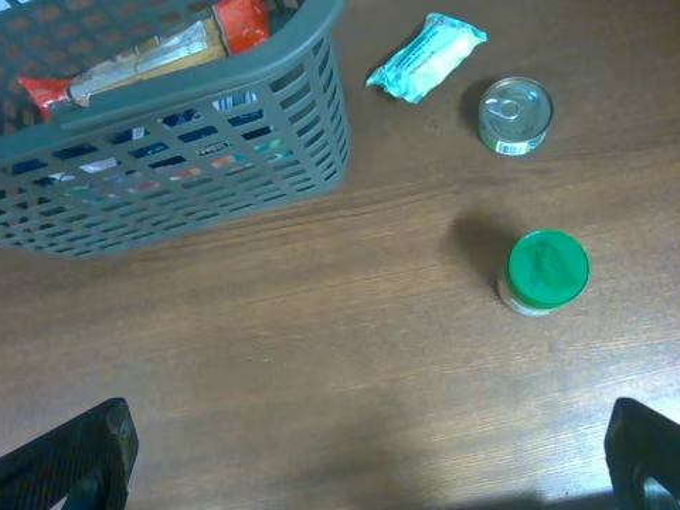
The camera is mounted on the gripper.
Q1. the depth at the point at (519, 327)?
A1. 445 millimetres

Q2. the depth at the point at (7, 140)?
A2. 264 millimetres

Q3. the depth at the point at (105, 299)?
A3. 544 millimetres

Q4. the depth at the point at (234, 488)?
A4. 466 millimetres

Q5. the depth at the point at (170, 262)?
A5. 538 millimetres

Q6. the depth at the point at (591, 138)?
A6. 473 millimetres

